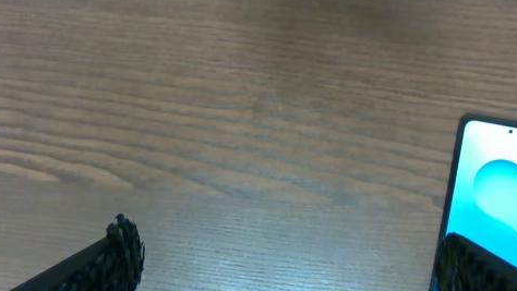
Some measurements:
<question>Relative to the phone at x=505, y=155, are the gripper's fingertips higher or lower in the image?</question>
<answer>Lower</answer>
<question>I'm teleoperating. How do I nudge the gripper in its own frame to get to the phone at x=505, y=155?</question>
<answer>Right by 17.0cm; down by 6.7cm; forward by 16.8cm</answer>
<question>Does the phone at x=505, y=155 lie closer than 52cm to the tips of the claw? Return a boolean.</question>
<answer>True</answer>
